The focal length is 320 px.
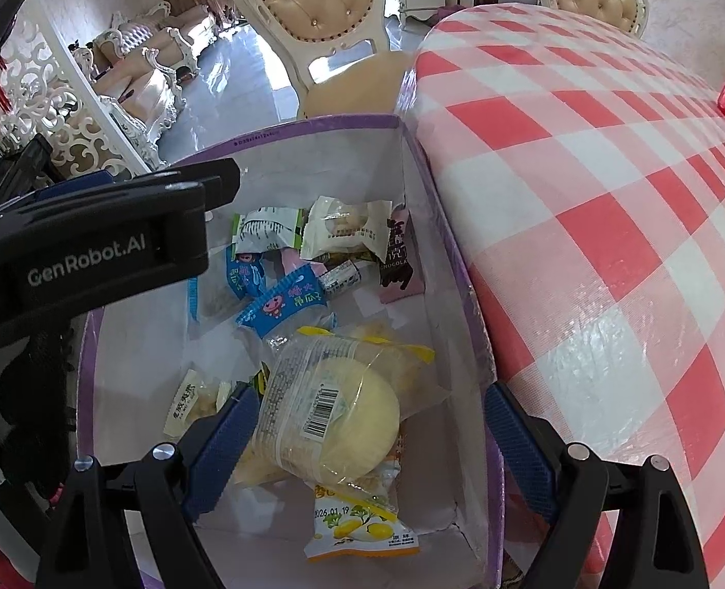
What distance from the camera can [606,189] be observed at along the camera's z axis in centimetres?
14.7

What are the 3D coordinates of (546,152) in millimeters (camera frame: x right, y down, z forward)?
(117, -92, 164)

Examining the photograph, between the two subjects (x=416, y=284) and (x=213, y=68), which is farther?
(x=213, y=68)

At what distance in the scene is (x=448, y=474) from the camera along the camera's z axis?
199 millimetres

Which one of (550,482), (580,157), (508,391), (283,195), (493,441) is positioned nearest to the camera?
(550,482)

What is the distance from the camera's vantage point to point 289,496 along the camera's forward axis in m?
0.207

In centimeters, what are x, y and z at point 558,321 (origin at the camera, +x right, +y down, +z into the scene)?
(8.6, 1.1, 11.9)

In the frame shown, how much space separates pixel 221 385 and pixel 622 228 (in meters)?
0.316

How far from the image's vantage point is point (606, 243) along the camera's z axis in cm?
13.1

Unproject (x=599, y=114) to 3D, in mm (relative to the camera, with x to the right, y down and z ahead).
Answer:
(205, -160, 184)

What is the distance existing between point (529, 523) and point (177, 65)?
3.430 metres

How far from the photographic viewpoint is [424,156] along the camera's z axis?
0.609 ft

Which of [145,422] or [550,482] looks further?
[145,422]

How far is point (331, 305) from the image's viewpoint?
276mm

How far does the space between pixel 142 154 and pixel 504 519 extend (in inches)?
76.80

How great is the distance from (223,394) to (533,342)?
229 millimetres

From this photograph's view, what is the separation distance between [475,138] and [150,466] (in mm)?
221

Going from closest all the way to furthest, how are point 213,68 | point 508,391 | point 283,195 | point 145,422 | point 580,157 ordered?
point 508,391 < point 580,157 < point 145,422 < point 283,195 < point 213,68

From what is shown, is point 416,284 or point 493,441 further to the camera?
point 416,284

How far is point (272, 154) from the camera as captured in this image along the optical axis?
0.246m

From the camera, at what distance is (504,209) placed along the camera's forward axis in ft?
0.483

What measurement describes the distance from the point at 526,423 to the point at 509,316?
0.185 ft

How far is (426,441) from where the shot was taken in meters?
0.212
